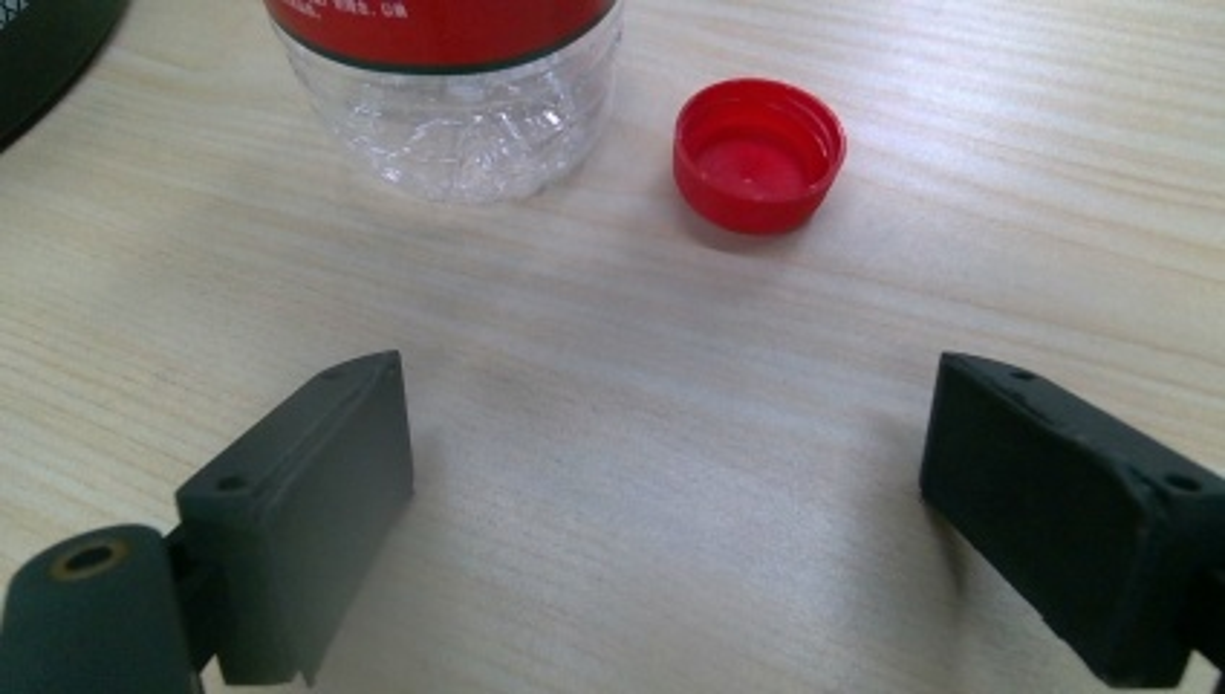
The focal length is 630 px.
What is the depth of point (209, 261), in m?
0.12
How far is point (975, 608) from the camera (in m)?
0.09
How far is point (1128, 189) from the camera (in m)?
0.13
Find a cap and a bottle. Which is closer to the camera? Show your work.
Cap: at (758, 157), depth ≈ 13.3 cm
Bottle: at (446, 99), depth ≈ 10.3 cm
Comparison: 10.3 < 13.3
Closer to the camera: bottle
